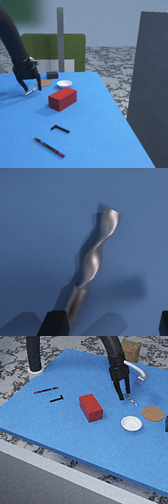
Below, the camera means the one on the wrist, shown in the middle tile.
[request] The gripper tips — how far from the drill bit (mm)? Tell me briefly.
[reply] About 36mm straight-line.
